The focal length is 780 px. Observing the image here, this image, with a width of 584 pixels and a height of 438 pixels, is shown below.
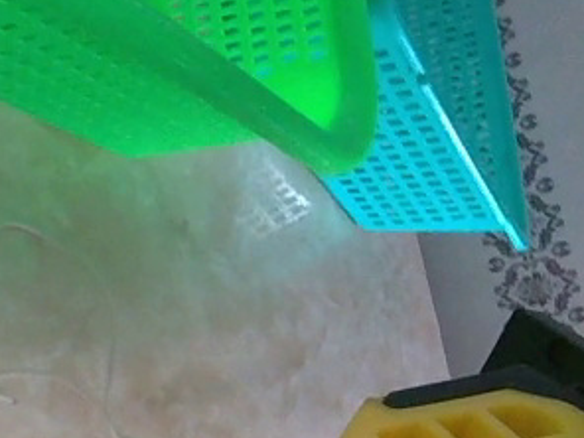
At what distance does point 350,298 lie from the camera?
52.6 centimetres

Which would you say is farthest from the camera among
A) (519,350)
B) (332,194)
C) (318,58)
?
(332,194)

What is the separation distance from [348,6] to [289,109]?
4.32 inches

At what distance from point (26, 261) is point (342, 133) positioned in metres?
0.126

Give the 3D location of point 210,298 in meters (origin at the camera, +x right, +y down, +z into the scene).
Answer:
(-0.039, 0.038, 0.366)

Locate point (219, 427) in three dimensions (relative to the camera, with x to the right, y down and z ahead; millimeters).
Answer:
(-32, 94, 343)

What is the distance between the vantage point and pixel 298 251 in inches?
18.62

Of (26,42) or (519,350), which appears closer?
(519,350)

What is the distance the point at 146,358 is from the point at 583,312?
0.520 metres

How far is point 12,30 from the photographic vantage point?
205mm

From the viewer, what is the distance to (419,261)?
69.2 cm

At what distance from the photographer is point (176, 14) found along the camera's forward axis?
369mm

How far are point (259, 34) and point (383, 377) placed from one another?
0.281 metres

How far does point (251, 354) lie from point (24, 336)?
15.7cm

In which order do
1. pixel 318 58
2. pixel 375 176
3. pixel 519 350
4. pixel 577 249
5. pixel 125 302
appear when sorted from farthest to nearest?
pixel 577 249, pixel 375 176, pixel 318 58, pixel 125 302, pixel 519 350

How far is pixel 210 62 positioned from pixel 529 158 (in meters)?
0.592

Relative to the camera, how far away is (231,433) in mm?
350

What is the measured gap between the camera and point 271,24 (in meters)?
0.352

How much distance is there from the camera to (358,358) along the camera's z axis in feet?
1.674

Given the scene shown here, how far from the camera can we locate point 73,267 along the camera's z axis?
0.283m

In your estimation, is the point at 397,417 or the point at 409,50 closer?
the point at 397,417

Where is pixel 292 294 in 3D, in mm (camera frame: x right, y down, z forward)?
(0, 44, 448)

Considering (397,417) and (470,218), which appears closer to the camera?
(397,417)
